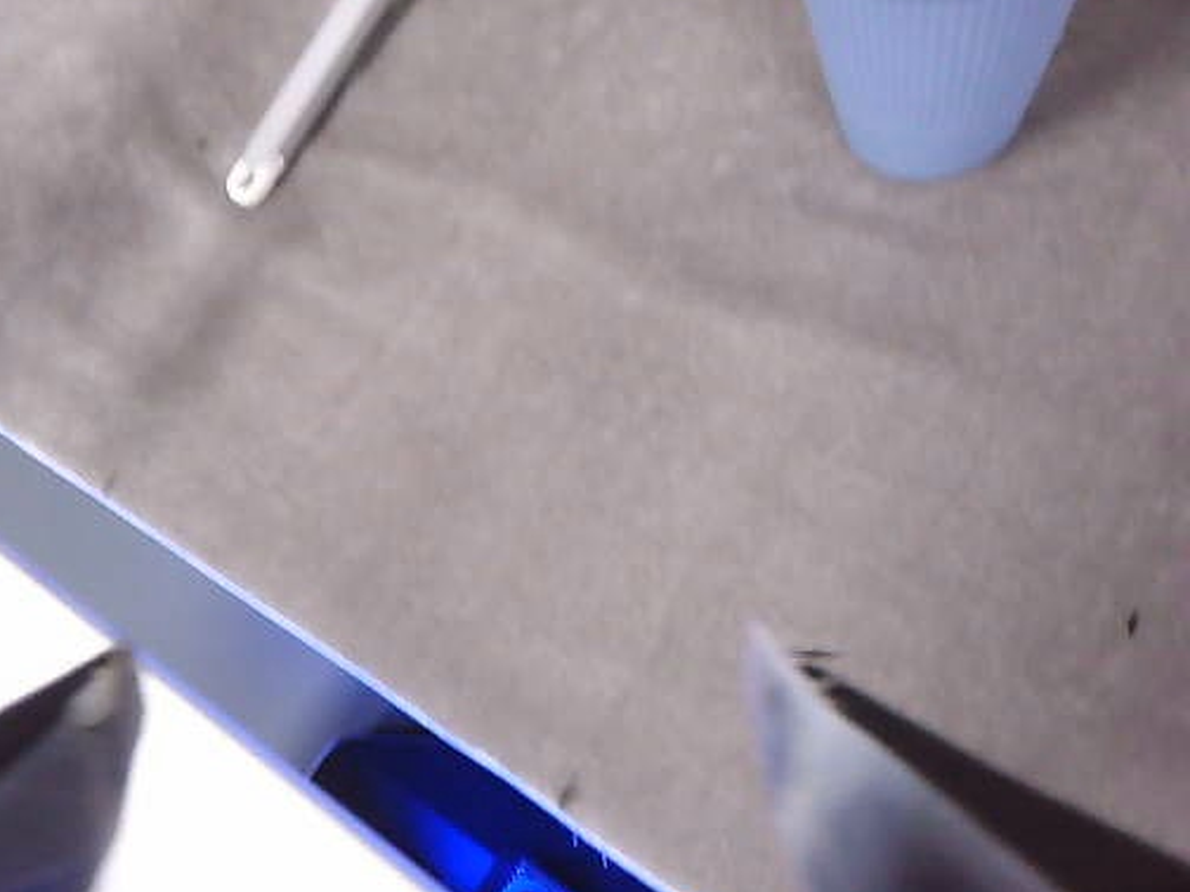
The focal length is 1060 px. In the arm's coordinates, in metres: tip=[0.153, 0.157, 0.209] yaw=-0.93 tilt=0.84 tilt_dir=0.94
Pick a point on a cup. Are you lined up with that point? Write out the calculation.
Cup: at (943, 27)
Where the gripper would land if lowered straight down: (665, 825)
Offset right in the picture ≈ 0.093 m
Offset up in the picture ≈ 0.168 m
Picture right, in the arm's axes = (cos(yaw), sin(yaw)) = (cos(-0.93), sin(-0.93)) = (0.598, -0.802)
Picture up, in the arm's axes = (-sin(yaw), cos(yaw)) = (0.802, 0.598)
Move = offset right · picture right + offset up · picture up = 0.093 · (0.598, -0.802) + 0.168 · (0.802, 0.598) = (0.190, 0.026) m
Target = tip + move = (0.153, 0.157) + (0.190, 0.026) = (0.343, 0.183) m
Distance to move = √(0.190² + 0.026²) = 0.192 m
Lined up (within 0.02 m)? 0.192 ≥ 0.02, so no
